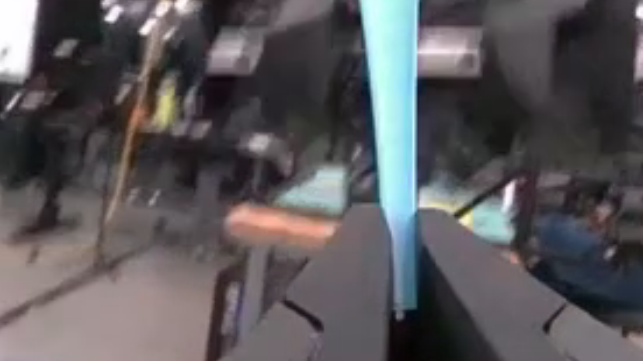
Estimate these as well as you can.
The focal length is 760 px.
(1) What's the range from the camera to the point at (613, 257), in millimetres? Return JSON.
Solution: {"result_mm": 2173}
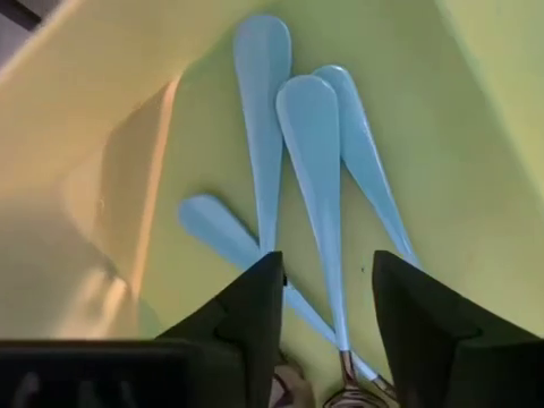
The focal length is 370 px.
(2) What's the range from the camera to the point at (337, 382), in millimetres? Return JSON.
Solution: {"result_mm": 172}
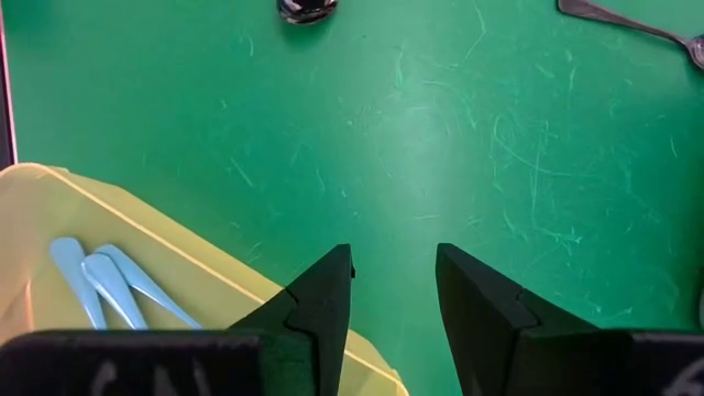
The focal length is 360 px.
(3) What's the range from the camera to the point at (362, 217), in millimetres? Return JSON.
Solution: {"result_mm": 271}
